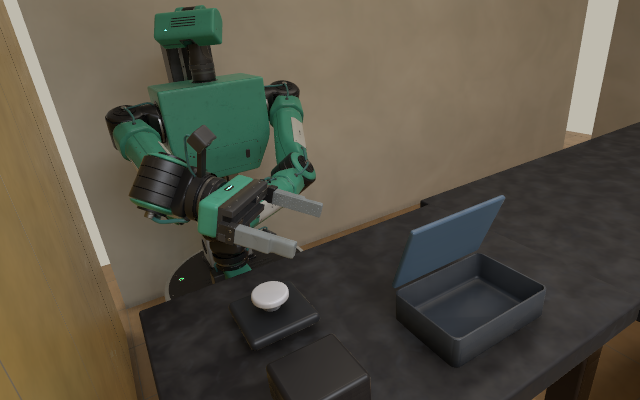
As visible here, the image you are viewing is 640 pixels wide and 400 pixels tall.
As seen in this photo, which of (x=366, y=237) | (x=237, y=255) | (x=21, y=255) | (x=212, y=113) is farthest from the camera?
(x=212, y=113)

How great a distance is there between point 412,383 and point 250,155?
3.172 feet

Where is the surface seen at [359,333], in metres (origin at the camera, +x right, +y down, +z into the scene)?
(0.057, 0.193, 0.573)

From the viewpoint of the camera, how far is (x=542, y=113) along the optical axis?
9.868ft

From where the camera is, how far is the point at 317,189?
7.204 feet

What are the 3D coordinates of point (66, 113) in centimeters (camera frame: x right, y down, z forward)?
(-96.2, -32.8, 150.6)

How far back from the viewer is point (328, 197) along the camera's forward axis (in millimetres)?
2251

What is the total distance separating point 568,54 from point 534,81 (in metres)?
0.393

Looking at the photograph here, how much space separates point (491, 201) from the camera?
0.561 meters

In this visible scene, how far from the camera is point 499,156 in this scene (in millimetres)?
2913

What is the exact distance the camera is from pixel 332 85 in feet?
6.681

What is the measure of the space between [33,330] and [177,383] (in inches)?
8.07

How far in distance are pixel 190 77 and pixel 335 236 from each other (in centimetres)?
129.0

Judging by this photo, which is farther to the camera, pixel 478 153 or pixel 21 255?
pixel 478 153

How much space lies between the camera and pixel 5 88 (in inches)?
32.47

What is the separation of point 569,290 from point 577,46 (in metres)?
3.080

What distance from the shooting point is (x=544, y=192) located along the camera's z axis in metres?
0.944

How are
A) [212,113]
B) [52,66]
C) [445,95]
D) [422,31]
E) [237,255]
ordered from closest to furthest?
[237,255], [212,113], [52,66], [422,31], [445,95]

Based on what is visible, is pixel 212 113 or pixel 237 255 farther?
pixel 212 113

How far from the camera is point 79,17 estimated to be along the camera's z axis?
56.45 inches

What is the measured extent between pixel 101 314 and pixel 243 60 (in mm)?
1173

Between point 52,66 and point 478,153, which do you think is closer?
point 52,66

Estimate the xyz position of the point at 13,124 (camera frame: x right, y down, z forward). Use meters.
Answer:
(-0.613, -0.151, 0.794)
